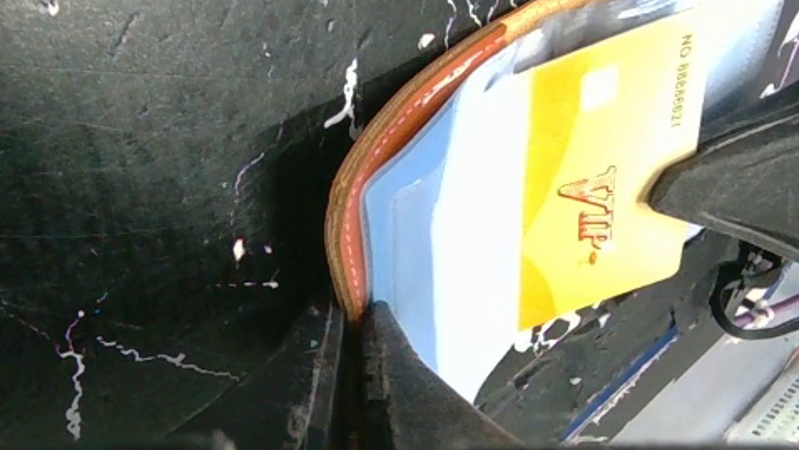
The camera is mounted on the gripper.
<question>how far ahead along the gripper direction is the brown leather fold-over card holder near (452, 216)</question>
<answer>It's 0.5 inches.</answer>
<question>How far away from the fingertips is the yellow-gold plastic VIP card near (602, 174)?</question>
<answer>The yellow-gold plastic VIP card near (602, 174) is 2.8 inches away.</answer>
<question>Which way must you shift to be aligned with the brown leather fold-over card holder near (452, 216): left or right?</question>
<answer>right</answer>
